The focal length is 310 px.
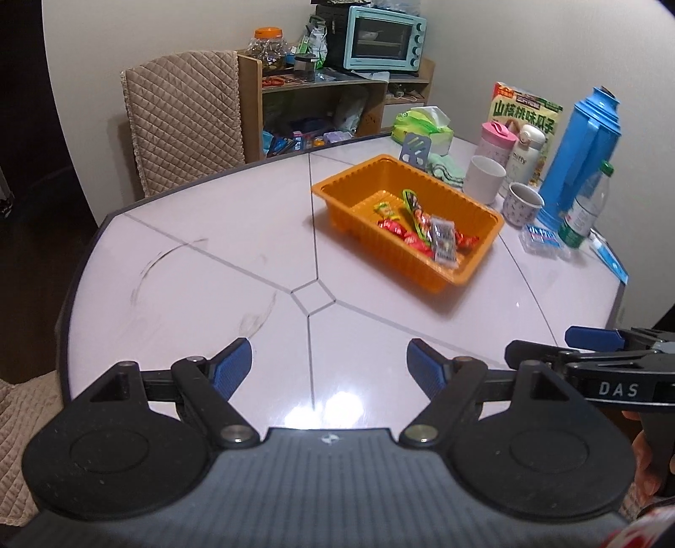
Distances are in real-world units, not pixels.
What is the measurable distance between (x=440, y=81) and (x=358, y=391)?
1.48m

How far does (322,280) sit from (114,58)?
1.23 m

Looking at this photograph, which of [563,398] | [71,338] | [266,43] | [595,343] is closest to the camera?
[563,398]

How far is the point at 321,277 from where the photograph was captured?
454 mm

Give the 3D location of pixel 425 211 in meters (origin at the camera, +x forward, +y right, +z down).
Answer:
(0.576, 0.184, -0.105)

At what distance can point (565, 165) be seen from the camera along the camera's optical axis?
0.51m

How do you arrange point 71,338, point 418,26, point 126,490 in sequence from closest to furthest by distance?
point 126,490 → point 71,338 → point 418,26

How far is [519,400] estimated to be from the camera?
66 mm

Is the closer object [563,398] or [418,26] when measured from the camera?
[563,398]

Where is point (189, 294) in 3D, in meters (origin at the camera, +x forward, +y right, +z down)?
(0.413, -0.197, 0.038)

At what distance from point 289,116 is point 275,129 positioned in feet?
0.47

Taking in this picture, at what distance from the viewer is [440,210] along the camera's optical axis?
555mm

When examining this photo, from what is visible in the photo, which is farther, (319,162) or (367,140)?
(367,140)

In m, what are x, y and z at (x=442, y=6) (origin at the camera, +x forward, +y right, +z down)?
(1.009, 0.522, -1.197)

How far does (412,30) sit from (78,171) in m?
1.64

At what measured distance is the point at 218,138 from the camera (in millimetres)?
1095

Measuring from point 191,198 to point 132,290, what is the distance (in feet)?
0.76

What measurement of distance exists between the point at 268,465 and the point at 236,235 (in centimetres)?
48.0

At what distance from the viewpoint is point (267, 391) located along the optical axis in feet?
1.08

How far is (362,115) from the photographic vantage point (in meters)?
1.36

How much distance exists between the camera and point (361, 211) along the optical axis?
56.2 centimetres

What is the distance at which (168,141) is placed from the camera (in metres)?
0.99

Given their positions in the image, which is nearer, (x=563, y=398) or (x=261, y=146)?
(x=563, y=398)
